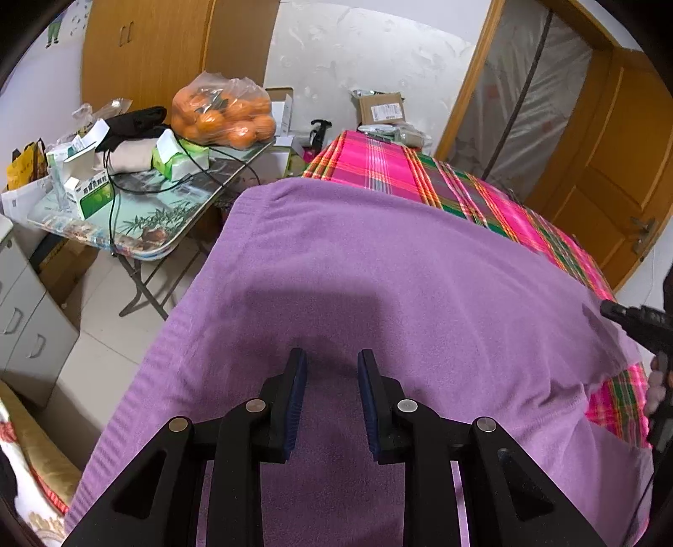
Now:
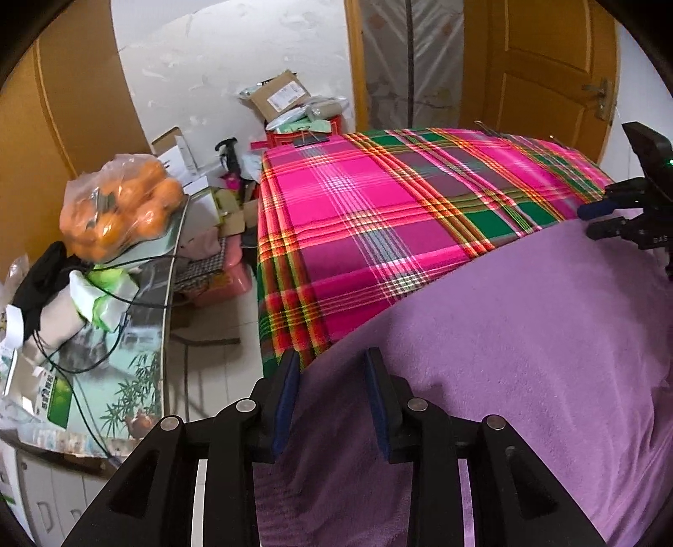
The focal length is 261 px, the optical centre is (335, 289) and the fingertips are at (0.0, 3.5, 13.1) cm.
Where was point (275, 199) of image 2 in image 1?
[336, 149]
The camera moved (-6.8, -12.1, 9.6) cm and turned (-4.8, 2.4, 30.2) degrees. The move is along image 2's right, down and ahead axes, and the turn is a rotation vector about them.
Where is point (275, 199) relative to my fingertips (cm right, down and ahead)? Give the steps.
Same point in image 1: (336, 149)
Lens distortion: too large to triangulate
Depth: about 23.8 cm
Right of the camera: about -5.8 cm
Down from the camera: about -8.8 cm
Offset = (right, down, depth) - fingertips = (-5.8, -8.8, 23.8) - (0.0, 3.5, 13.1) = (-5.8, -12.3, 10.7) cm
Between the fingers? no
